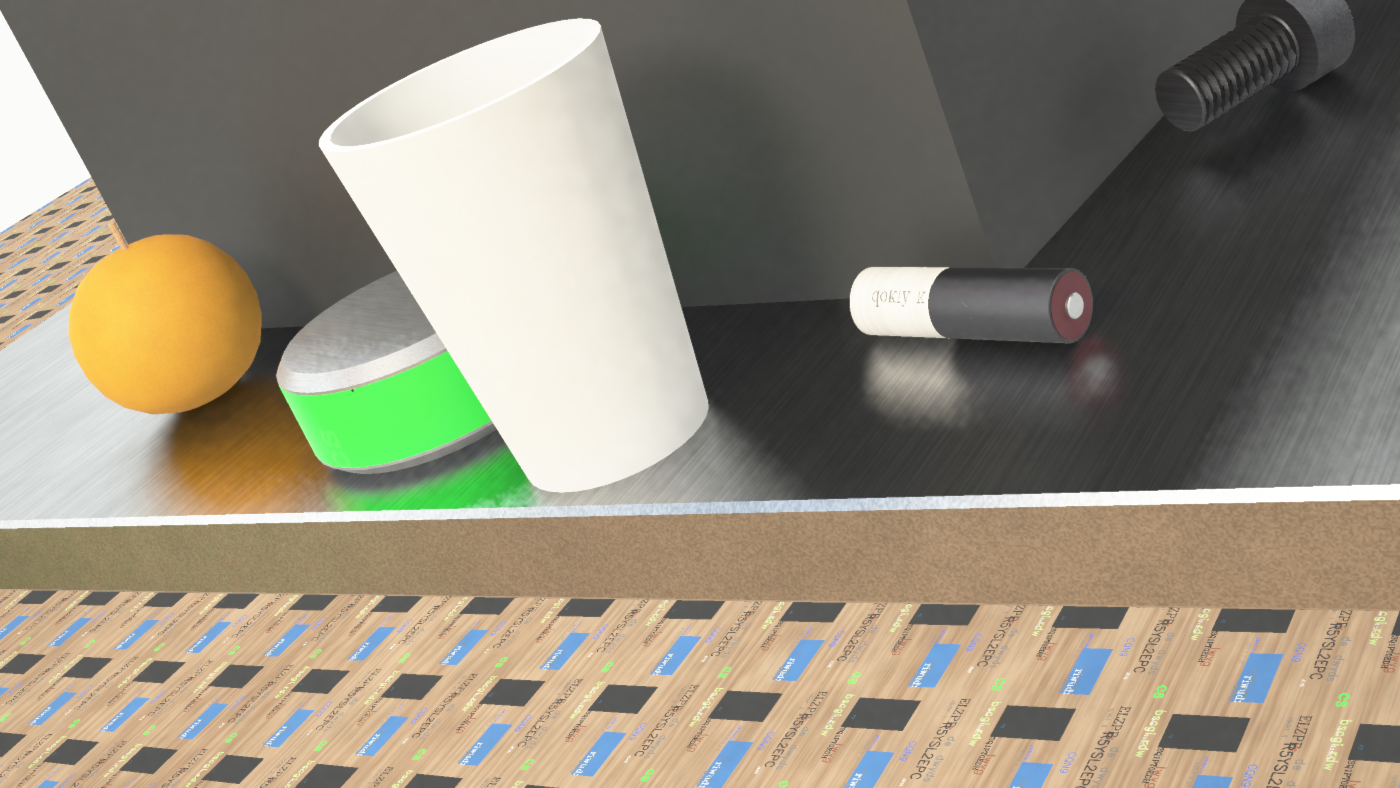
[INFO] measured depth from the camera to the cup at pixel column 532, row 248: 431 mm
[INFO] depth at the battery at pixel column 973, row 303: 446 mm
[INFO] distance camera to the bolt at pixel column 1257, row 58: 510 mm
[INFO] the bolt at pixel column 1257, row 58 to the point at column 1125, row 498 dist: 195 mm
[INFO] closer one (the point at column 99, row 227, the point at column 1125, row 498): The point at column 1125, row 498
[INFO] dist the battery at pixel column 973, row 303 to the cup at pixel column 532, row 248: 110 mm
